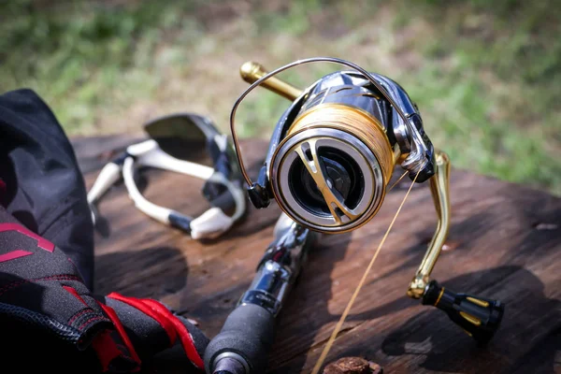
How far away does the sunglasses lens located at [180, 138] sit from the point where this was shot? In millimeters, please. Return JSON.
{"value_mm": 607}
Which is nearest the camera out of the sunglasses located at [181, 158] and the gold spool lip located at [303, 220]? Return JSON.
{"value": "gold spool lip"}
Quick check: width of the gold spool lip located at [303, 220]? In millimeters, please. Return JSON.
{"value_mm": 50}
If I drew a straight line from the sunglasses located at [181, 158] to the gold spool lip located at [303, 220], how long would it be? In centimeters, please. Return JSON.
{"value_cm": 21.3}
